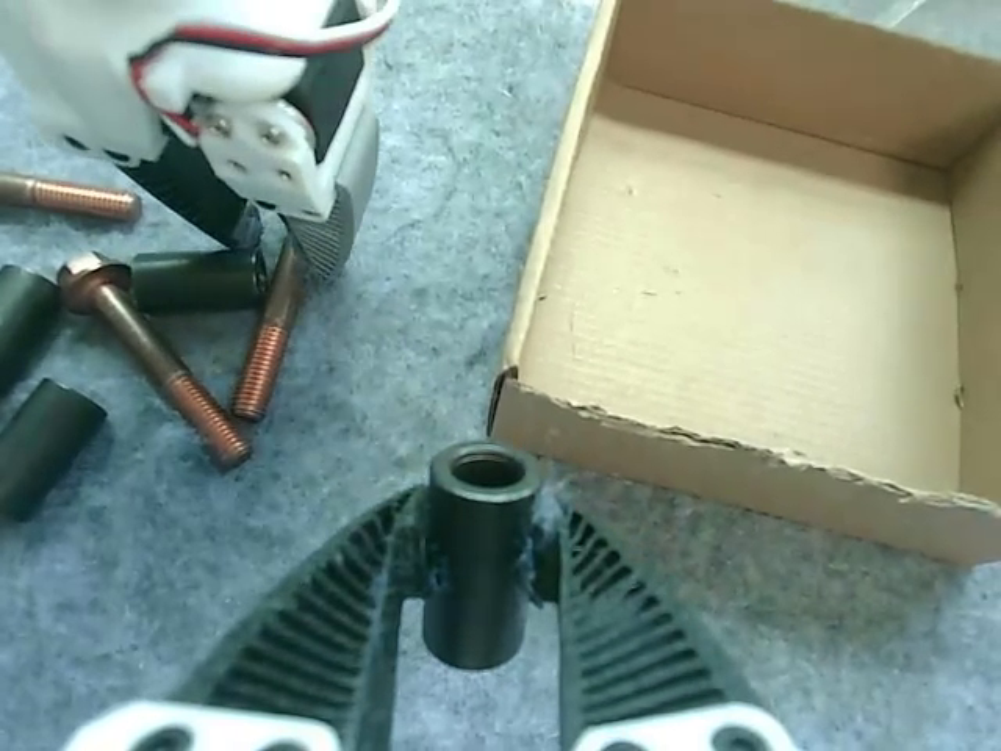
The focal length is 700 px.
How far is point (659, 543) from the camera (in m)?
0.201
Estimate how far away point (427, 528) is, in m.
0.115
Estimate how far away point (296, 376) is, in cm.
20.8
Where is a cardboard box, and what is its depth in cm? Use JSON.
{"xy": [704, 460], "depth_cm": 17.5}
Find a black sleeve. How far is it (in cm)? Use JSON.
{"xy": [480, 582], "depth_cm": 11.3}
